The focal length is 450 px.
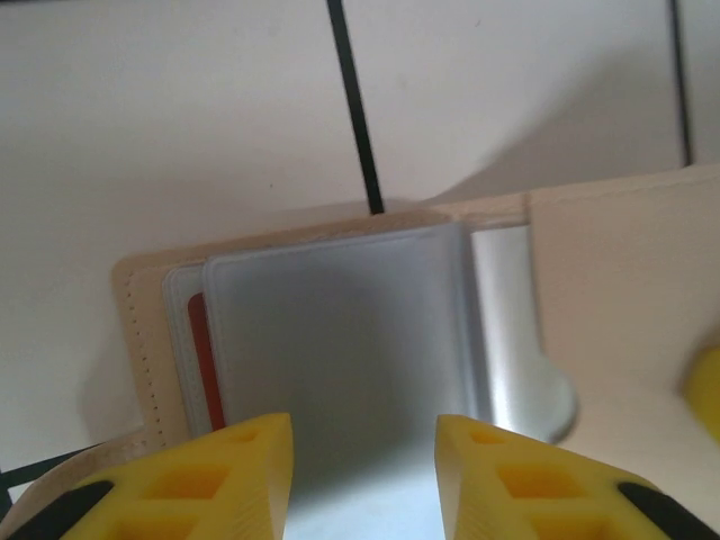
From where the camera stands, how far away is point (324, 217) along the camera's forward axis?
0.358 ft

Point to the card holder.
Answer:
(608,293)

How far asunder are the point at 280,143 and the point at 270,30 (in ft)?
0.08

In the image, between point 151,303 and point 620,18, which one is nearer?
point 151,303

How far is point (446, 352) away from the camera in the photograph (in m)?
0.11

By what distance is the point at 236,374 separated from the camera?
101 mm

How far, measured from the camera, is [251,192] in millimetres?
105

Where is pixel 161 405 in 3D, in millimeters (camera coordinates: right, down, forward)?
(-45, 30, 101)

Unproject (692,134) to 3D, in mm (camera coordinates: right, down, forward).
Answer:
(101, -42, 133)

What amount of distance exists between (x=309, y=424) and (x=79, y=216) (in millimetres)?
70

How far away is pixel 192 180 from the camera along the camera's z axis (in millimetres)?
102

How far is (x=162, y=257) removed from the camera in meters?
0.10

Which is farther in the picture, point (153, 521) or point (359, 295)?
point (359, 295)

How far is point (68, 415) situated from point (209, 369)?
3.5 centimetres

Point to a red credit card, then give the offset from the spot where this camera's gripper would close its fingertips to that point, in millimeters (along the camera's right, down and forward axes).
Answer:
[199, 350], offset (-37, -17, 5)

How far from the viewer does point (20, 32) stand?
3.58 inches

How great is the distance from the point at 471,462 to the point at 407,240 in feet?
0.17

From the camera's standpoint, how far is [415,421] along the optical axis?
4.39 inches
